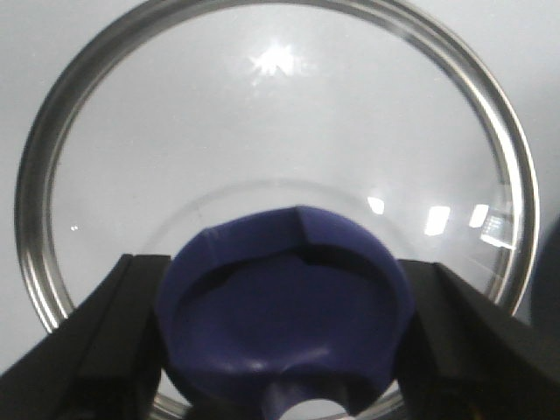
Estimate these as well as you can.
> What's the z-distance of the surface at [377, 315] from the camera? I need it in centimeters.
Around 8.6 centimeters.
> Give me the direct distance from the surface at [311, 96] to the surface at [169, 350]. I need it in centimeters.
Around 17.6 centimeters.
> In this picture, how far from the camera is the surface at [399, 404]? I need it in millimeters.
Around 157 millimeters.
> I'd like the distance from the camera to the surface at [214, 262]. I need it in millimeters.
Around 82 millimeters.
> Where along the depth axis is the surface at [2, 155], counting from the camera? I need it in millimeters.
Around 234 millimeters.
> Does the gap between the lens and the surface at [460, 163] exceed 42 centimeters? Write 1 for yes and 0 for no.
0
